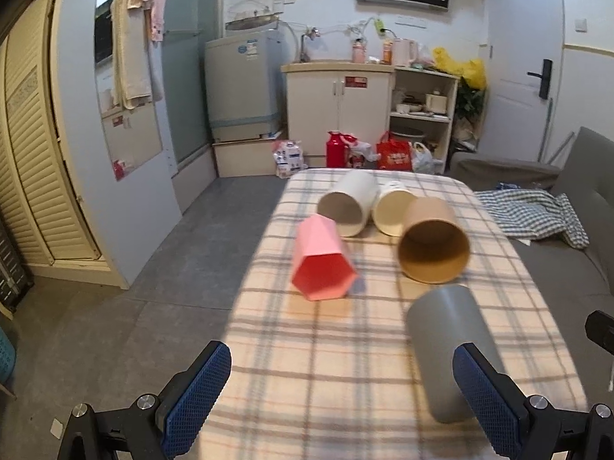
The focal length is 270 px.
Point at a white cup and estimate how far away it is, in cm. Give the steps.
Position in the image: (349, 200)
Edges: (336, 184), (368, 216)
Size in the image = √((368 - 336)² + (216 - 184)²) = 45 px
True size ≈ 6.3 cm
Distance from the camera = focal length · true size / size in the image = 270 · 6.3 / 45 = 37.8 cm
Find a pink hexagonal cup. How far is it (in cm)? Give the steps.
Position in the image: (322, 268)
Edges: (291, 271), (345, 248)
Size in the image = √((345 - 291)² + (271 - 248)²) = 59 px
True size ≈ 5.9 cm
Distance from the camera = focal length · true size / size in the image = 270 · 5.9 / 59 = 27.0 cm
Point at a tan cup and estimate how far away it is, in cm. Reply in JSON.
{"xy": [433, 249], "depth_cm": 36.6}
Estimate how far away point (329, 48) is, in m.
1.614
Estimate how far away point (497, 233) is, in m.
0.413
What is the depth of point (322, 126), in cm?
171.9
